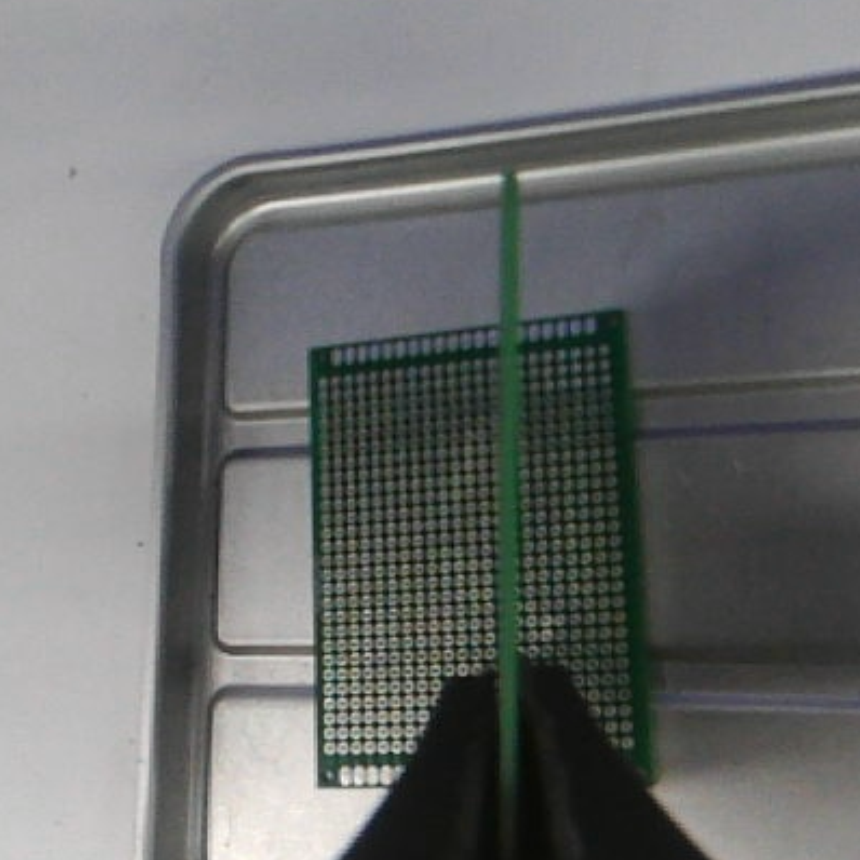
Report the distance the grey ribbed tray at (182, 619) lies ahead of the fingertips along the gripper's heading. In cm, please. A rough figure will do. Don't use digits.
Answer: Eight centimetres
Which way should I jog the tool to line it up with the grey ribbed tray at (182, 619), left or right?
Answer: Left
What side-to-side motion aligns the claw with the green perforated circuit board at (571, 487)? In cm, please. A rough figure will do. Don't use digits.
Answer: Right: one centimetre
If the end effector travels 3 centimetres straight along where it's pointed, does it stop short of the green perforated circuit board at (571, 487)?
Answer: Yes
